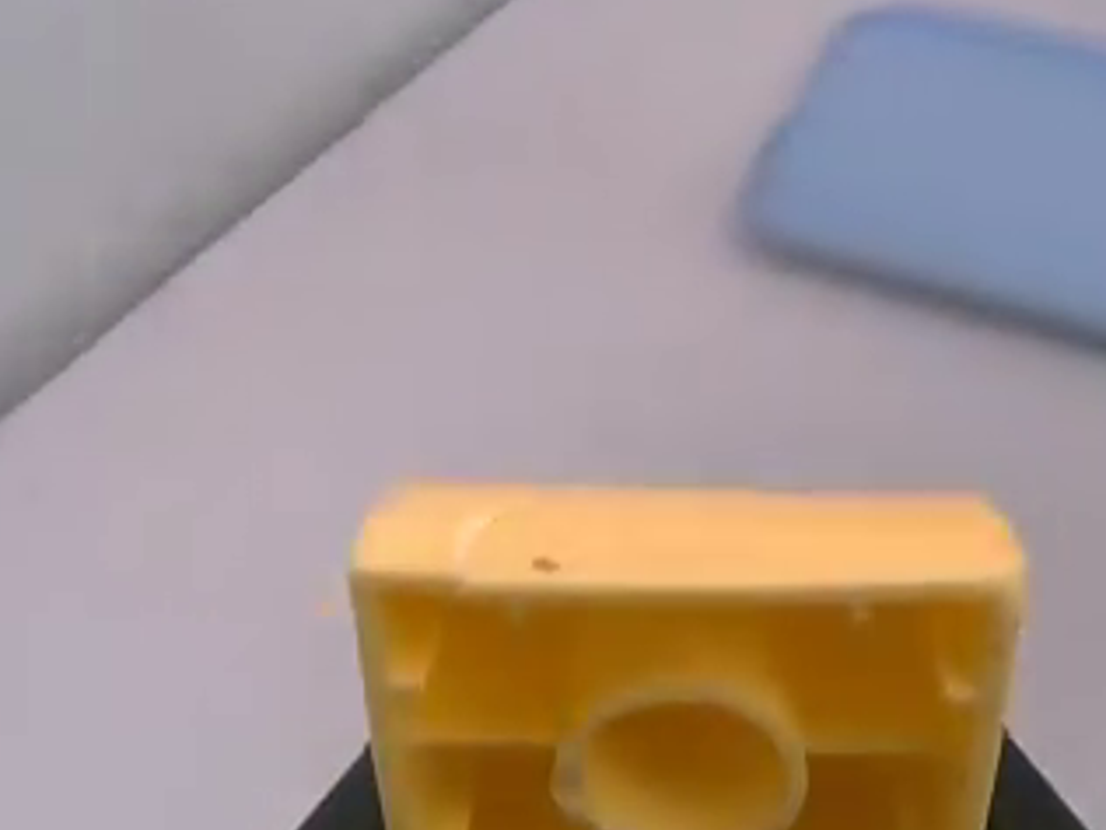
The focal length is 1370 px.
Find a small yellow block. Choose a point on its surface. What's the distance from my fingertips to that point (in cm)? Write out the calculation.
Where the fingertips would meet: pixel (681, 796), depth ≈ 9.5 cm
Small yellow block: pixel (687, 726), depth ≈ 7.1 cm
Forward = object depth - fingertip depth = 7.1 - 9.5 = -2.4 cm
Right of the fingertips ≈ 0.0 cm
Down from the fingertips ≈ -1.2 cm
Total distance = sqrt(forward^2 + right^2 + down^2) = sqrt((-2.4)^2 + 0.0^2 + (-1.2)^2) = 2.7 cm
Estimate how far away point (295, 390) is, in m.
0.484
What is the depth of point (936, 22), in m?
0.766
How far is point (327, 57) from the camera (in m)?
0.618
